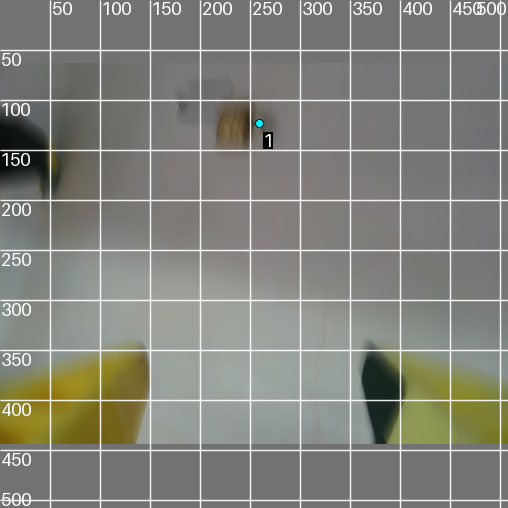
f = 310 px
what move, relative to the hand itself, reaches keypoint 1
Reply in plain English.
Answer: The arm brings its fingertips to keypoint 1 by translating the gripper 0 centimeters to the right, 5 centimeters up and 19 centimeters forward.
